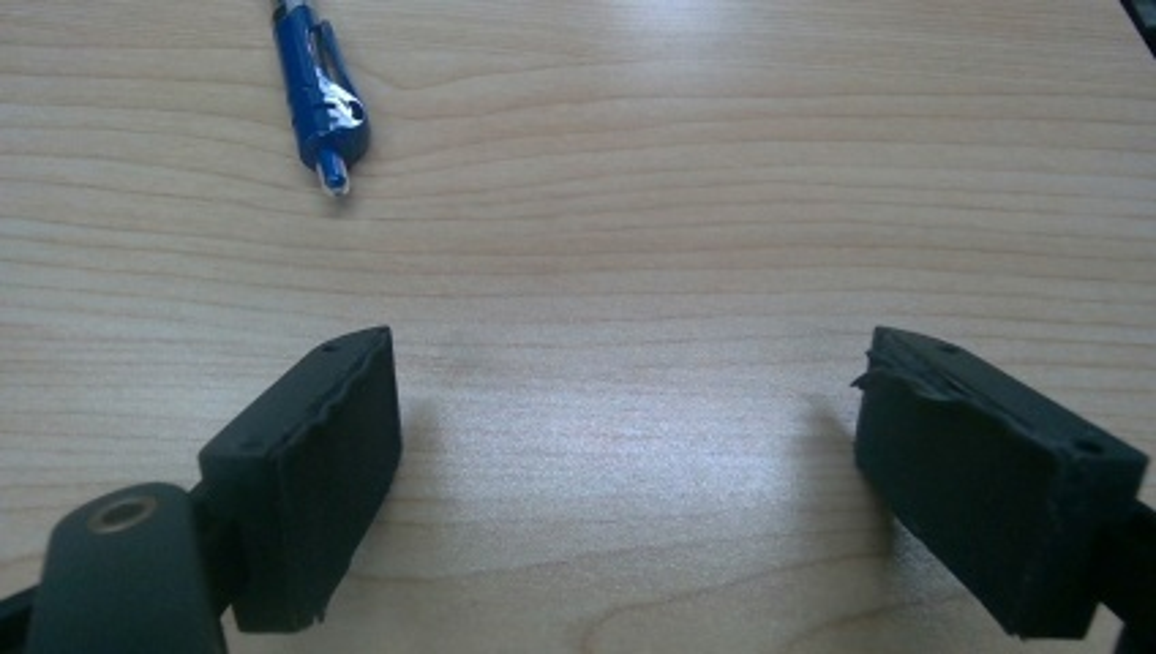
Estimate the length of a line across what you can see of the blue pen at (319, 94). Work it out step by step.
Physical size ≈ 1.4 cm
Endpoints: (290, 101), (352, 88)
Size in the image = √((352 - 290)² + (101 - 88)²) = 63 px
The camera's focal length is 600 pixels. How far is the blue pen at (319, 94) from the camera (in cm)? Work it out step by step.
Distance from the camera = focal length · physical size / size in the image = 600 · 1.4 / 63 = 13.3 cm
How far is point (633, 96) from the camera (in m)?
0.146
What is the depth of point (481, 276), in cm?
12.1
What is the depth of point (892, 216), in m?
0.129
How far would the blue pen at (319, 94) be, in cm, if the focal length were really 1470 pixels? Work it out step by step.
Distance from the camera = focal length · physical size / size in the image = 1470 · 1.4 / 63 = 32.7 cm
